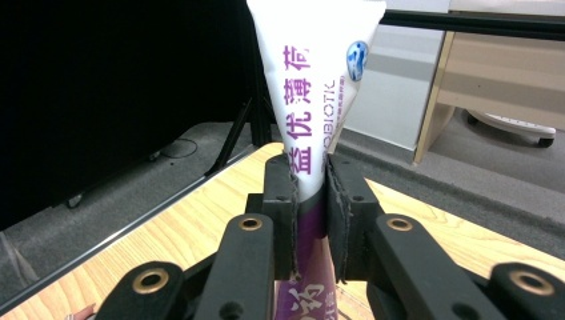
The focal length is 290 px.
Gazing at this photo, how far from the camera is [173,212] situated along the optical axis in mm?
398

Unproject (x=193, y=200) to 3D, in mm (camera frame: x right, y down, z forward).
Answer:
(-126, 59, 415)

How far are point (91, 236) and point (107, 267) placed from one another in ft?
3.48

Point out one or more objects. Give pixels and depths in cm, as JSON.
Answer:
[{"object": "white toothpaste tube", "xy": [313, 87], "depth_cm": 8.3}]

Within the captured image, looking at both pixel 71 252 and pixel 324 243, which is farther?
pixel 71 252

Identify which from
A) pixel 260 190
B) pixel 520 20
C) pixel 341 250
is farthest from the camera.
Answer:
pixel 520 20

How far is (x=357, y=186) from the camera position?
3.24 inches

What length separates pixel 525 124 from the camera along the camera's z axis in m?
1.42

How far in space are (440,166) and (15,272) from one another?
1.82 m

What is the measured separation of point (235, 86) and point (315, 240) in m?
1.80

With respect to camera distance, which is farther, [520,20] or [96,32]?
[96,32]

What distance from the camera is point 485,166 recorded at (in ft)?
4.49

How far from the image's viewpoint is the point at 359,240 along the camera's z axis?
7.7cm

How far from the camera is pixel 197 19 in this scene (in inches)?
56.41

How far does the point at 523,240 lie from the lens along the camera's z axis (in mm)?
1034

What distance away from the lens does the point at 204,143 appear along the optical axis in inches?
68.50

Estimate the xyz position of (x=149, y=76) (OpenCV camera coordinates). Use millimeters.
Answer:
(-626, -394, 1367)

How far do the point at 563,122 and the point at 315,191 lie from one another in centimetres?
133.1
